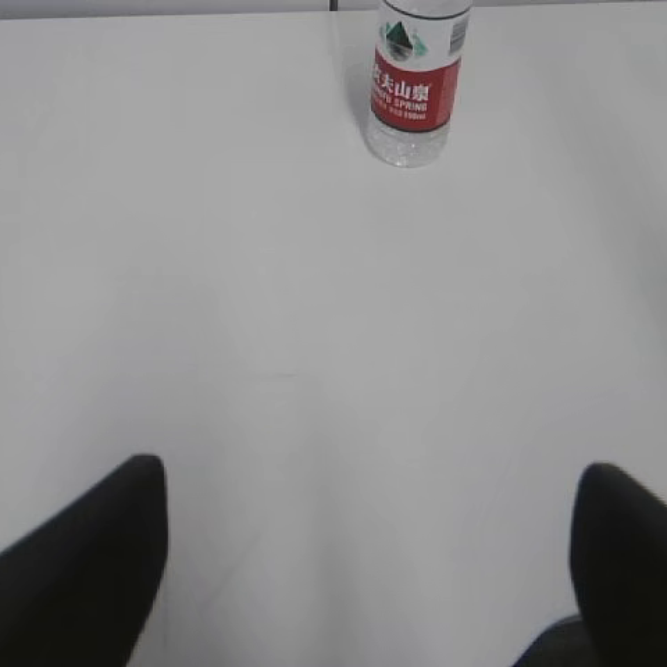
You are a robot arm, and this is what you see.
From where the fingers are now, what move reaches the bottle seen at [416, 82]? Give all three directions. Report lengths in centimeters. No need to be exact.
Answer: right 3, up 5, forward 39
